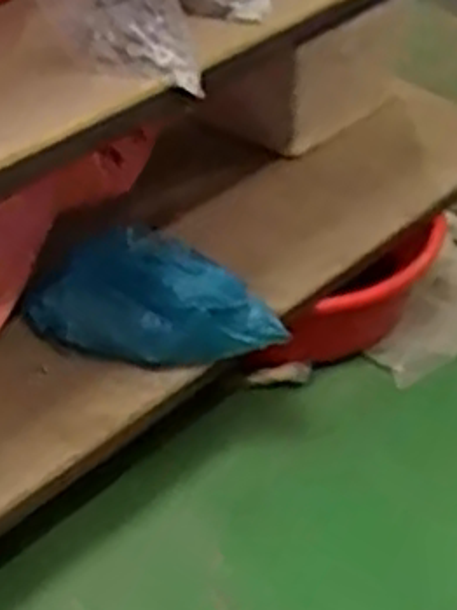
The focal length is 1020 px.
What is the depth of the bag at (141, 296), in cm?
120.5
